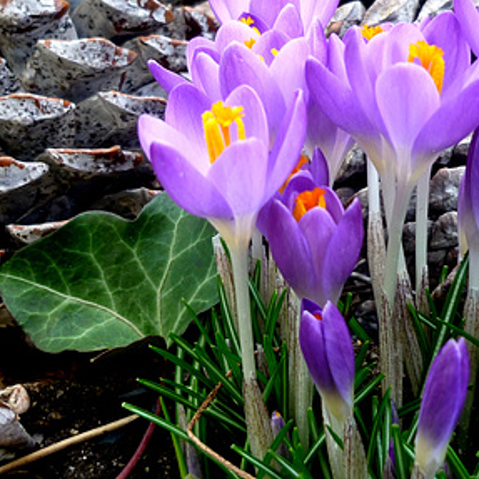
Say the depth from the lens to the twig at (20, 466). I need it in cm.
29.3
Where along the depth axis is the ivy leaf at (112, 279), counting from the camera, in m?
0.306
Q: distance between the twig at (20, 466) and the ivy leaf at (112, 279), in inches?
2.1
